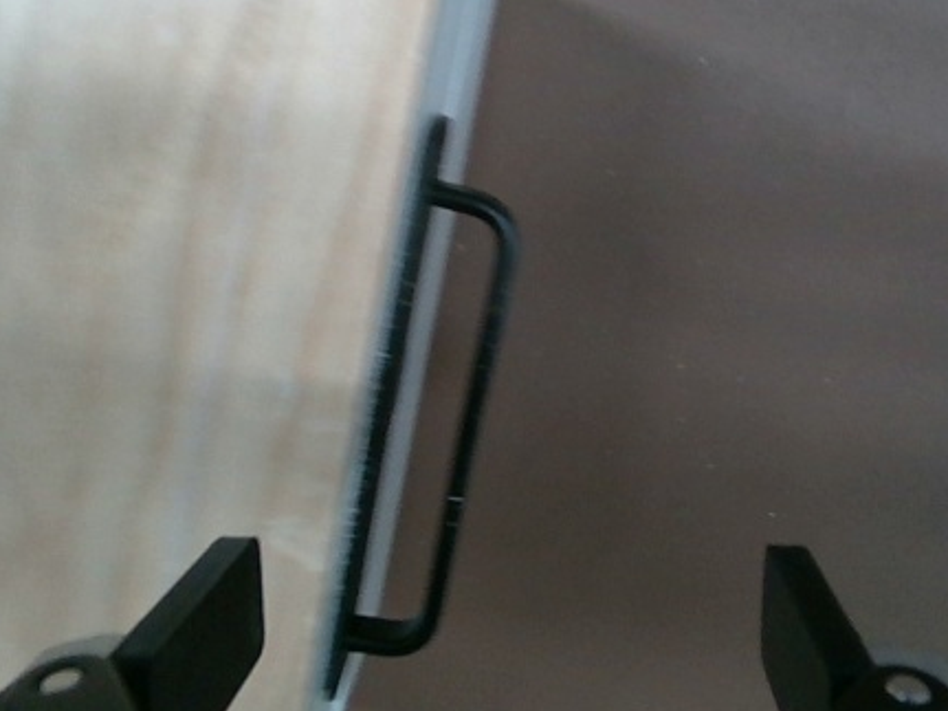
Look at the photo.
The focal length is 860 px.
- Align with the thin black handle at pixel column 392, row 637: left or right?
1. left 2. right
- 1. left
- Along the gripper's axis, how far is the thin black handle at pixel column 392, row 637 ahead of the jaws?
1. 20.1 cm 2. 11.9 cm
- 2. 11.9 cm
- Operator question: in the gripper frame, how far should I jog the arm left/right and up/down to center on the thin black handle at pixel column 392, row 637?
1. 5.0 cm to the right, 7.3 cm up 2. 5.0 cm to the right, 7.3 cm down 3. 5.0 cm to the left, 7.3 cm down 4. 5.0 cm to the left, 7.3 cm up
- 3. 5.0 cm to the left, 7.3 cm down
